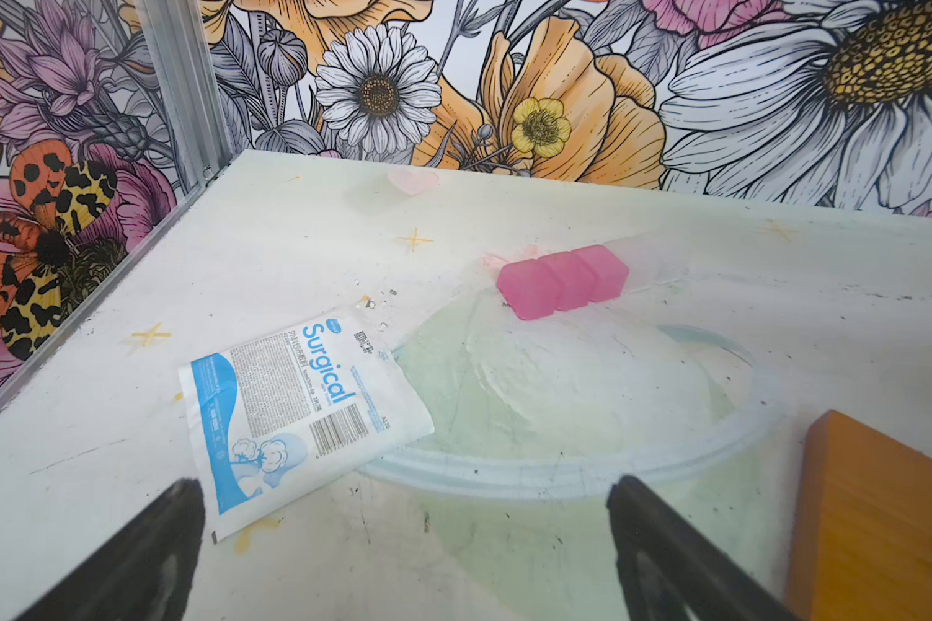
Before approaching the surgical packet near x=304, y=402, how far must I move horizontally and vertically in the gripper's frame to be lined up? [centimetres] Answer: Move 5.7 cm left and 7.6 cm down.
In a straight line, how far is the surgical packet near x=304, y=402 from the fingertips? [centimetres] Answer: Around 14.5 cm, I'd say.
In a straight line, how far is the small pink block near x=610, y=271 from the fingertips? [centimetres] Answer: Around 25.3 cm, I'd say.
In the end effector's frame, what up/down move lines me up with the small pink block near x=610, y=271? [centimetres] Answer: You'd move 4.8 cm down.
